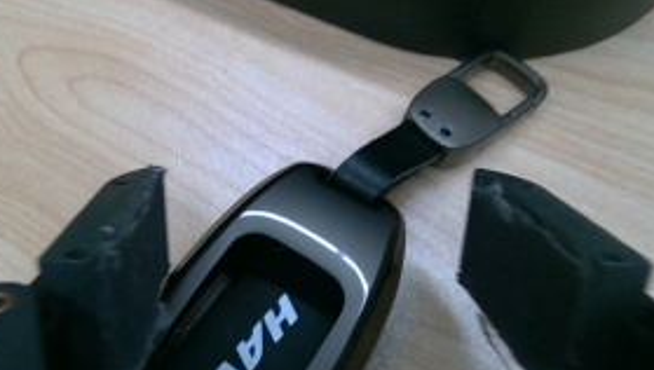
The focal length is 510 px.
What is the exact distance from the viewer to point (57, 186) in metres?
0.12

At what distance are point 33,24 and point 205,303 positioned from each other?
0.12m

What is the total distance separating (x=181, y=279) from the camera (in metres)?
0.09

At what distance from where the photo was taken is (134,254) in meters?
0.07

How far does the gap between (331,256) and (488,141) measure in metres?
0.06

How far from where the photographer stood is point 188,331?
84mm

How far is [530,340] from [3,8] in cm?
17.3

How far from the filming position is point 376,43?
0.501ft

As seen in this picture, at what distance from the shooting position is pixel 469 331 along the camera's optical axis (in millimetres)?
112

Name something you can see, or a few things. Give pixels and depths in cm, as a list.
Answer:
- black HAVAL key fob (294, 265): 9.6 cm

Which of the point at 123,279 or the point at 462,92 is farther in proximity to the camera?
the point at 462,92

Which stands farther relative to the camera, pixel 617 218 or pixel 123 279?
pixel 617 218

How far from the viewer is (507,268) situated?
0.08m

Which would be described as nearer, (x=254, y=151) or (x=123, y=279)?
(x=123, y=279)

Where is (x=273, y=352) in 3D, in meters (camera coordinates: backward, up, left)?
(-0.090, -0.030, 0.010)

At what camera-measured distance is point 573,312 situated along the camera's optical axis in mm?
68

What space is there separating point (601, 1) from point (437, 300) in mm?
89

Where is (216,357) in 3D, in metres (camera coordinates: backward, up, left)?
(-0.090, -0.031, 0.020)
